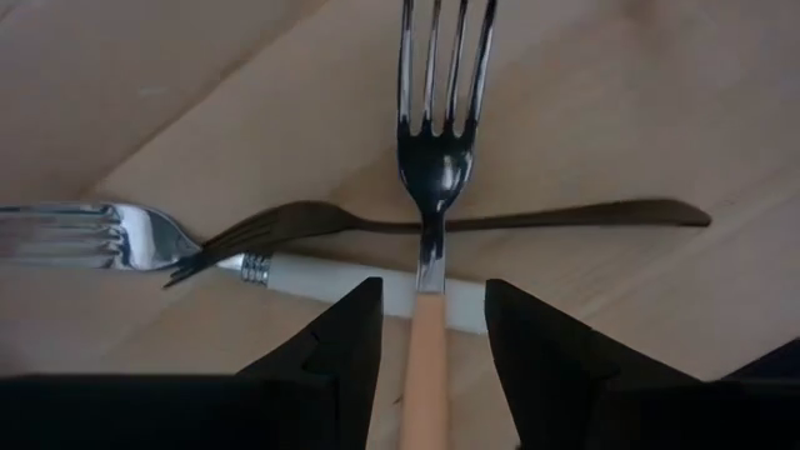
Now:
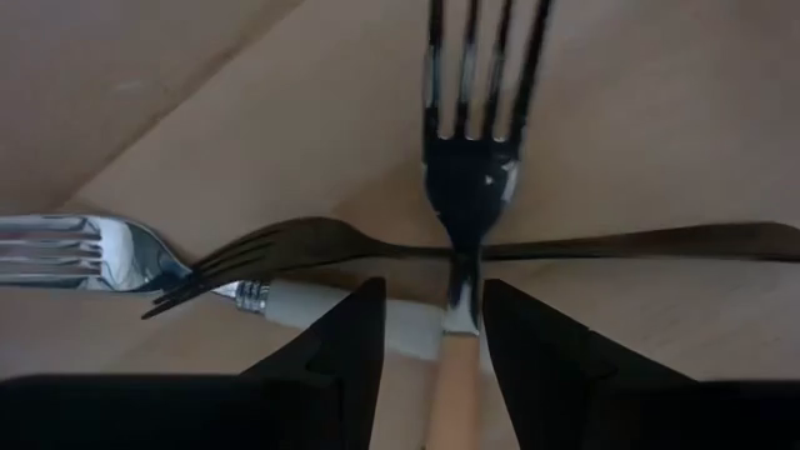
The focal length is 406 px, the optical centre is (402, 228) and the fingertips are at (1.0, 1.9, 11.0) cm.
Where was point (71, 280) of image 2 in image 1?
[95, 261]
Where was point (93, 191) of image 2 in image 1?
[113, 182]
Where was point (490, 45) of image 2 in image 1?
[447, 62]
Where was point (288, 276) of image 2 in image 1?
[285, 250]
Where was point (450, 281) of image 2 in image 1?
[421, 249]
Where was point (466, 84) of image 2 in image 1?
[429, 91]
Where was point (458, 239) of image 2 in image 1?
[426, 215]
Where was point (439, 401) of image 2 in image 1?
[414, 353]
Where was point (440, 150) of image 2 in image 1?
[410, 145]
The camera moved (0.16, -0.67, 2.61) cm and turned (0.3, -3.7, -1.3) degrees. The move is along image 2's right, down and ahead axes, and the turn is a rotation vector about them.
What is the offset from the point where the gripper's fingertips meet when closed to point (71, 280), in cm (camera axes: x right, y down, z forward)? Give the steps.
In image 1: (95, 261)
Lens distortion: small
Without the rotation = (95, 261) rotated by (-0.3, 3.7, 1.3) degrees = (134, 255)
Parallax in x = 134 - 71 = 63 px
Pixels from centre = 134 - 402 = -268 px
Depth = (focal length * move right - pixels from centre * move ahead) / parallax = (406 * 0.16 - (-268) * 2.61) / 63 = (64.96 - (-699.48)) / 63 = 764.44 / 63 = 12.1 cm
Right of the camera = (x - centre x) * depth / focal length = (71 - 402) * 12.1 / 406 = -9.9 cm
Down from the camera = (y - centre y) * depth / focal length = (280 - 228) * 12.1 / 406 = 1.5 cm
Offset = (right, down, depth) - fingertips = (-9.9, 1.5, 12.1) - (1.0, 1.9, 11.0) = (-10.9, -0.4, 1.1) cm
Between the fingers? no
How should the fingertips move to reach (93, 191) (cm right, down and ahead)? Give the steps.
In image 1: (113, 182)
Lens distortion: small
Without the rotation = (113, 182) rotated by (-0.3, 3.7, 1.3) degrees = (152, 180)
Parallax in x = 152 - 93 = 59 px
Pixels from centre = 152 - 402 = -250 px
Depth = (focal length * move right - pixels from centre * move ahead) / parallax = (406 * 0.16 - (-250) * 2.61) / 59 = (64.96 - (-652.5)) / 59 = 717.46 / 59 = 12.2 cm
Right of the camera = (x - centre x) * depth / focal length = (93 - 402) * 12.2 / 406 = -9.3 cm
Down from the camera = (y - centre y) * depth / focal length = (191 - 228) * 12.2 / 406 = -1.1 cm
Offset = (right, down, depth) - fingertips = (-9.3, -1.1, 12.2) - (1.0, 1.9, 11.0) = (-10.3, -3.0, 1.2) cm
Between the fingers? no
